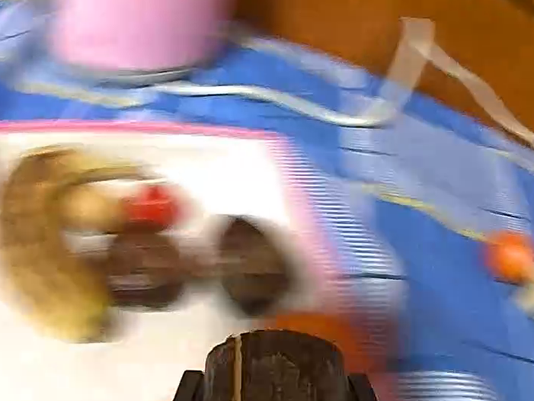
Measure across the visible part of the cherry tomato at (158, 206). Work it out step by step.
Physical size ~ 2.6 cm
Endpoints: (125, 206), (177, 206)
Size in pixels = 177 - 125 = 52 px
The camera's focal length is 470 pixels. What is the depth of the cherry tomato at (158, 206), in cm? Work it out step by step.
Depth = focal length * physical size / size in pixels = 470 * 2.6 / 52 = 23.5 cm
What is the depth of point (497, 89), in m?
0.477
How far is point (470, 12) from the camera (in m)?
0.419
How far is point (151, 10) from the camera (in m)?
0.278
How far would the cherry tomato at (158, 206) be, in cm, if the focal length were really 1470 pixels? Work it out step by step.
Depth = focal length * physical size / size in pixels = 1470 * 2.6 / 52 = 73.5 cm
